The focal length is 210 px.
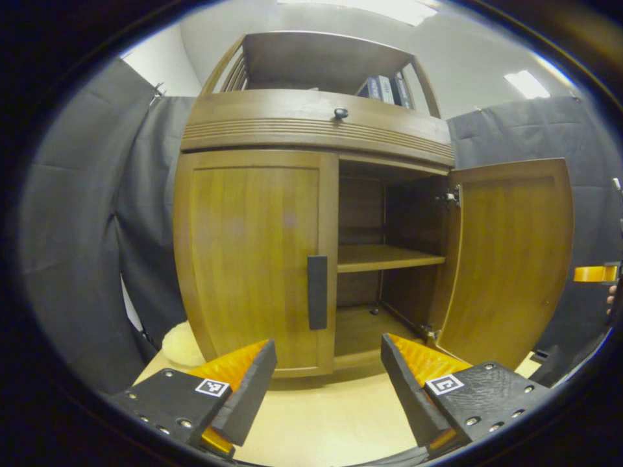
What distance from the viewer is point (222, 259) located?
33.1 centimetres

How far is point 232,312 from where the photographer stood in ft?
1.134

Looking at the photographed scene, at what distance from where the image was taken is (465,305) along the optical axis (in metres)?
0.336

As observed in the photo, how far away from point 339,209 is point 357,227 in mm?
103

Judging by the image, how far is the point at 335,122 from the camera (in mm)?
340

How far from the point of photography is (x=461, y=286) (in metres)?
0.354

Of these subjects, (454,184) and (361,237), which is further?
(361,237)

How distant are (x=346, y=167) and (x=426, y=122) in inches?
9.52

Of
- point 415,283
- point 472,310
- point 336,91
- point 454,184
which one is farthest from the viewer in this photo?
point 336,91

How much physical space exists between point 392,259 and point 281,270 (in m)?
0.247

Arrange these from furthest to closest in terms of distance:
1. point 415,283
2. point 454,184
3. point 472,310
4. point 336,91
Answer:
point 336,91, point 415,283, point 454,184, point 472,310

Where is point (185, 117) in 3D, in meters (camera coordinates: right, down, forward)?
(-0.741, -0.758, 0.847)

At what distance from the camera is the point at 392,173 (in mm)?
467

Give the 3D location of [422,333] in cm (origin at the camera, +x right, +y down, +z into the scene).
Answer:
(33.0, 34.3, 49.5)

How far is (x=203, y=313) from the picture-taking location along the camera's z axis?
33.5 cm

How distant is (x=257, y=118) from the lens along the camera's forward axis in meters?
0.315

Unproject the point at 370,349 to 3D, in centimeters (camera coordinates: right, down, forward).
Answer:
(16.3, 37.7, 49.2)

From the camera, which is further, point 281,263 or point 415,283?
point 415,283

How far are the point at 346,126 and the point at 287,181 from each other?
6.80 inches

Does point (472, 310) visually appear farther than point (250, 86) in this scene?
No

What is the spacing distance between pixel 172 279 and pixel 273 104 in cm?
90.8

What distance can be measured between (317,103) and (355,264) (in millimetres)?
371

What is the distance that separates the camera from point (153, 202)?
0.736 m
